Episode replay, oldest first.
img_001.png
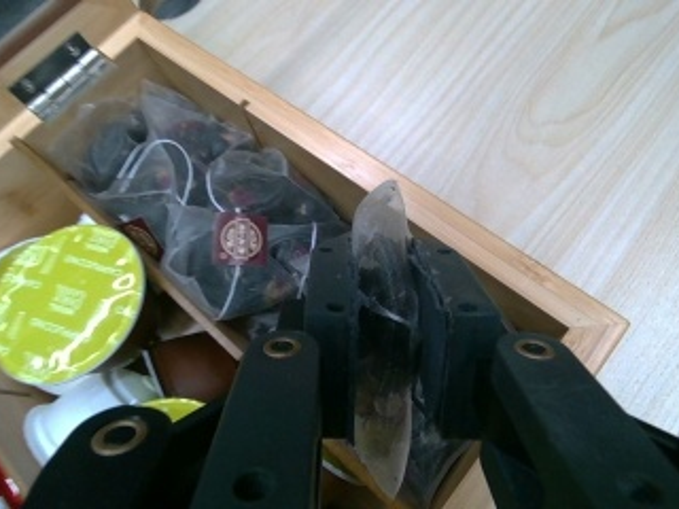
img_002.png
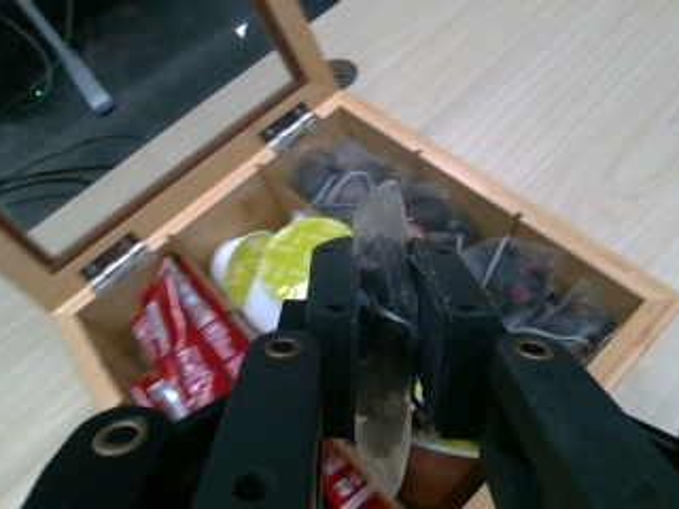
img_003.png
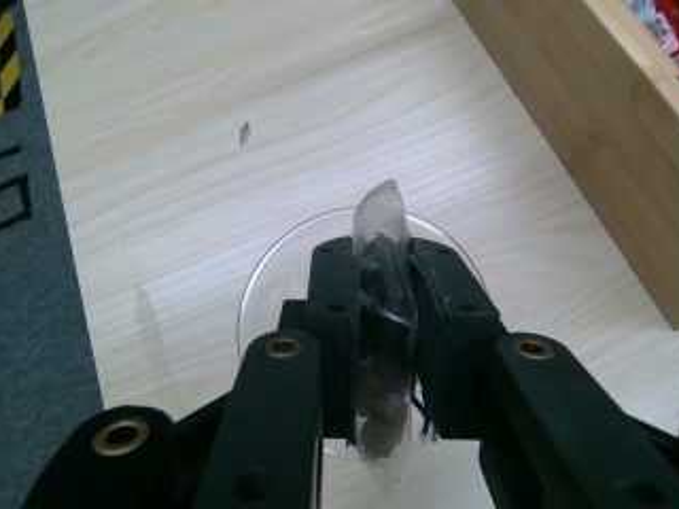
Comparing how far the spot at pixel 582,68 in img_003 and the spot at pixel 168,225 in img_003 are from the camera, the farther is the spot at pixel 168,225 in img_003.
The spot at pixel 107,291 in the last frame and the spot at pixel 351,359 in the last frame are 205 millimeters apart.
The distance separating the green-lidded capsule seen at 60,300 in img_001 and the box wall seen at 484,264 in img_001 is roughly 133 millimeters.
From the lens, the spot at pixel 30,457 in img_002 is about 302 millimeters away.
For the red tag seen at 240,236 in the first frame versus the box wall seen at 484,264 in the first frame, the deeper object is the red tag.
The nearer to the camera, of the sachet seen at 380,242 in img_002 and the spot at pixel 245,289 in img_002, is the sachet seen at 380,242 in img_002.
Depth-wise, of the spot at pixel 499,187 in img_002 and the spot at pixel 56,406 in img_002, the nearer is the spot at pixel 499,187 in img_002.
